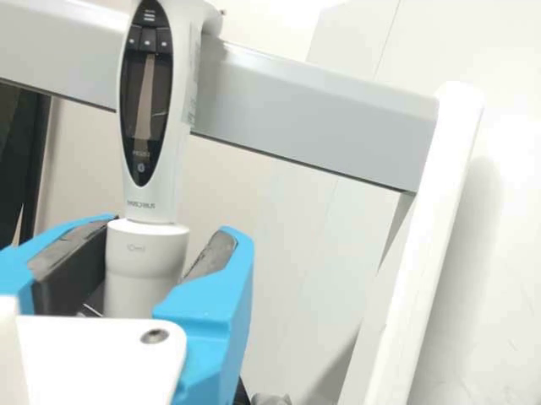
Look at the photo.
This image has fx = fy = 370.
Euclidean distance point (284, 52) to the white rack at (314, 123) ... 79 cm.
